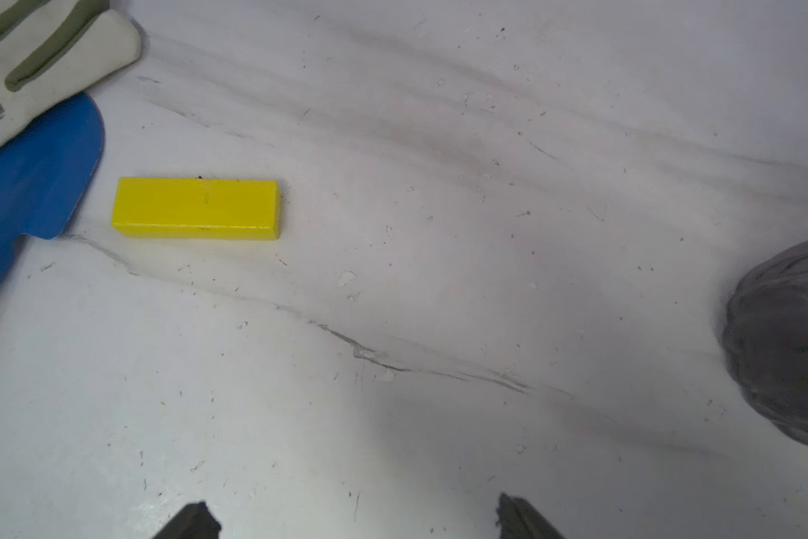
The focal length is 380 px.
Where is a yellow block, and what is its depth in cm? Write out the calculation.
Pixel: (161, 206)
Endpoints: (114, 206), (278, 210)
Span in the image = sqrt((278 - 114)**2 + (210 - 206)**2) = 164 px
Actual span ~ 9.4 cm
Depth = focal length * actual span / span in the image = 380 * 9.4 / 164 = 21.8 cm
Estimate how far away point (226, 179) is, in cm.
22.1
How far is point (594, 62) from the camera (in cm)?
26.5
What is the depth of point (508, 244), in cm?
22.9
